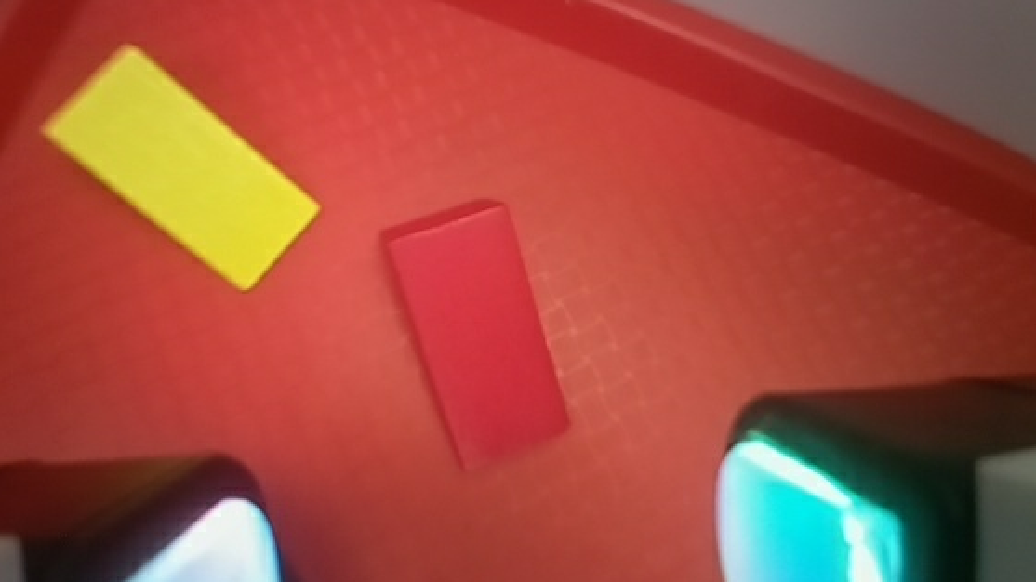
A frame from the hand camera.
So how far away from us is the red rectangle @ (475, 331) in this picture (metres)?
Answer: ~0.143 m
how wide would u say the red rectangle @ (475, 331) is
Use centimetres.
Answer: ~2.9 cm
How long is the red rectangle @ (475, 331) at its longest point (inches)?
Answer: ~2.3 in
